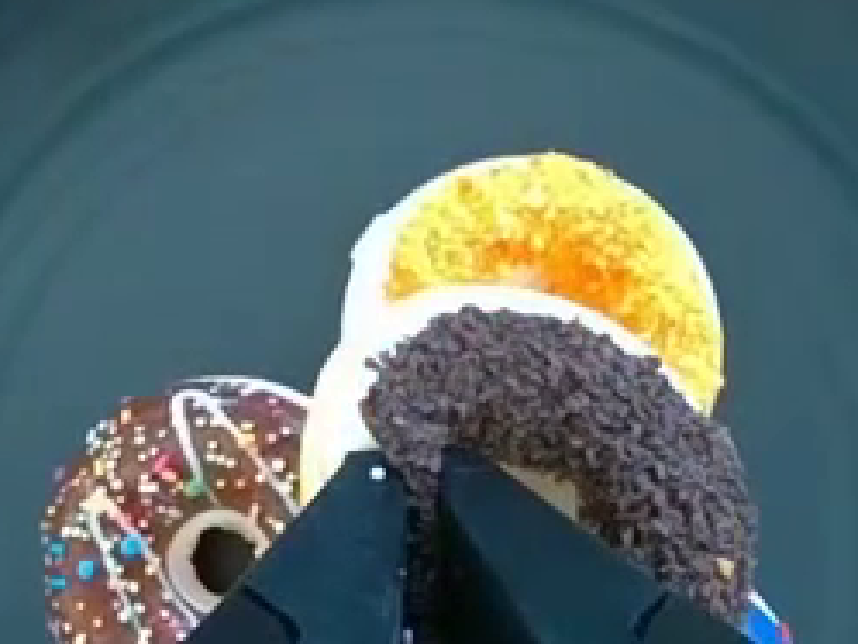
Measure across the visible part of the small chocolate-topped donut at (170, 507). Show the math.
Actual size ≈ 4.1 cm
Edges: (49, 619), (281, 388)
Size in pixels = √((281 - 49)² + (619 - 388)²) = 327 px
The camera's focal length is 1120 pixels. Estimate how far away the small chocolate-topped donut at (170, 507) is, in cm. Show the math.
Depth = focal length × actual size / size in pixels = 1120 × 4.1 / 327 = 14.0 cm
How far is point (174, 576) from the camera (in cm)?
13.9
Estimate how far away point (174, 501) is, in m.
0.140
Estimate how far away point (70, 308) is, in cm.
16.3
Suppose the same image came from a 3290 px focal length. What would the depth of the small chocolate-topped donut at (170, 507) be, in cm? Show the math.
Depth = focal length × actual size / size in pixels = 3290 × 4.1 / 327 = 41.3 cm
